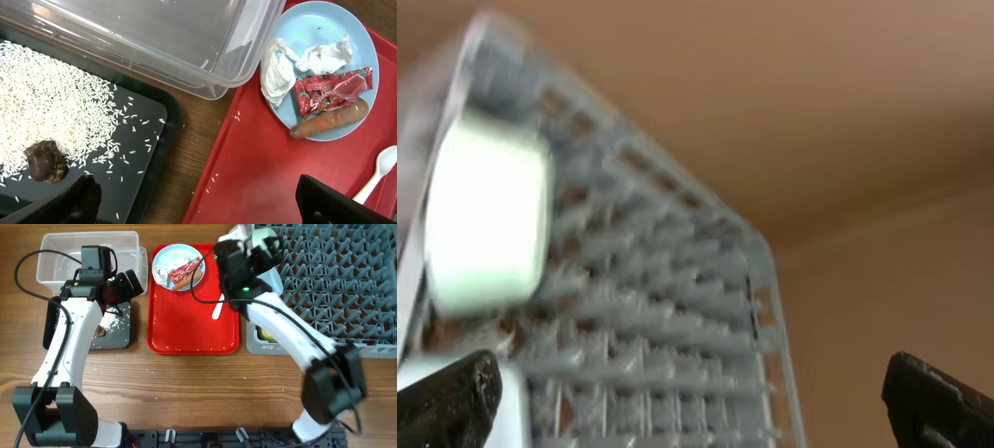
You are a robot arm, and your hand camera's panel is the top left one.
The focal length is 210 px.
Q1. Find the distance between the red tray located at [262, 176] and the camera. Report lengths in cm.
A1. approx. 27.0 cm

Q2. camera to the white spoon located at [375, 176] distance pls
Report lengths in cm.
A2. approx. 29.8 cm

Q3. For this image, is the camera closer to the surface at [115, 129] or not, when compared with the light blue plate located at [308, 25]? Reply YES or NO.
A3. YES

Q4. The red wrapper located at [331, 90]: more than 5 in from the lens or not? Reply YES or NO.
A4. YES

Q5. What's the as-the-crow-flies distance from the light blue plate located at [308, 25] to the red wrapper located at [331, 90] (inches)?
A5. approx. 3.8 in

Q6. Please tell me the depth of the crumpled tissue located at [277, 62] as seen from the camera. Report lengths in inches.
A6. approx. 9.4 in

